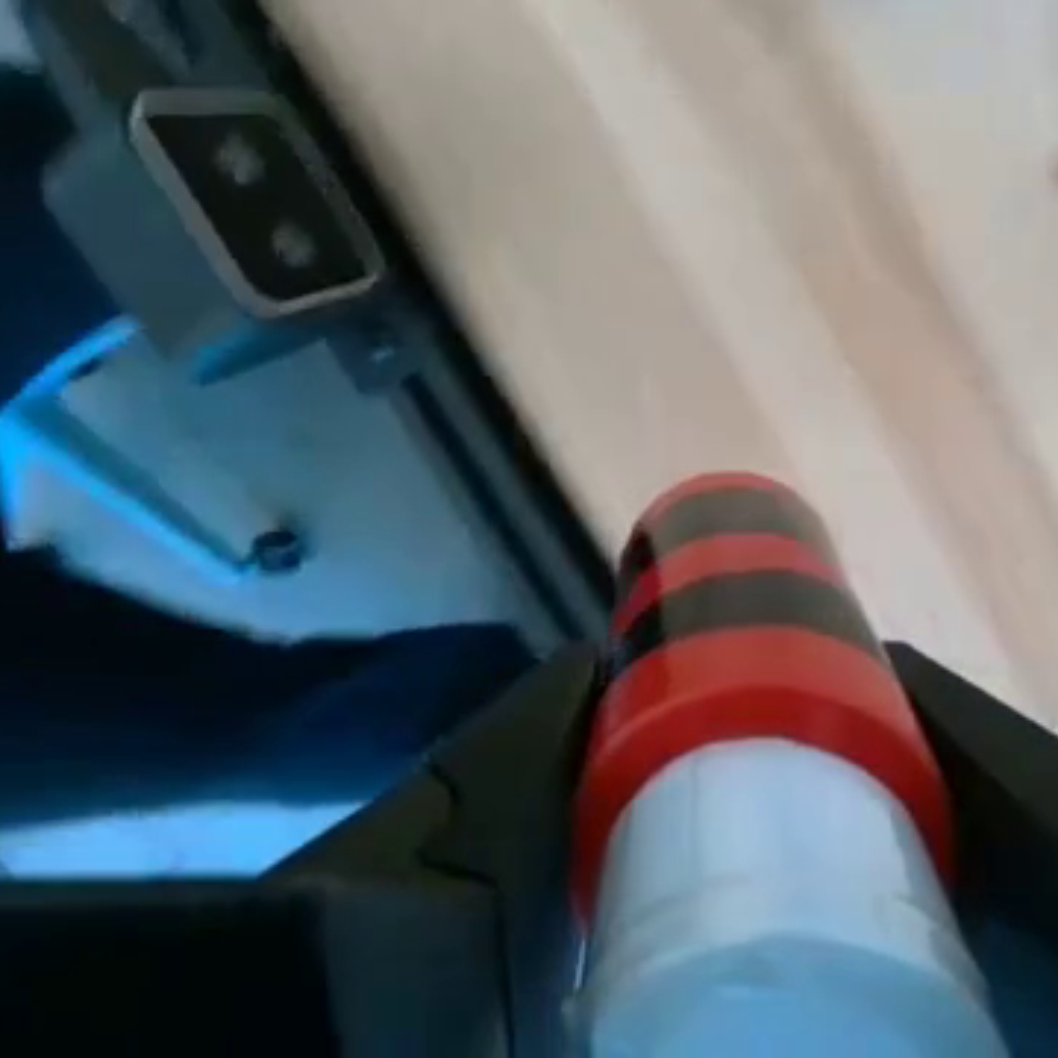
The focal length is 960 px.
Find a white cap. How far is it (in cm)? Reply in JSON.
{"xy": [777, 941], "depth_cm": 5.3}
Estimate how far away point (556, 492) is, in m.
0.23
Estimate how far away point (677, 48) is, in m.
0.19
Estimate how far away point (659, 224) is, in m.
0.20
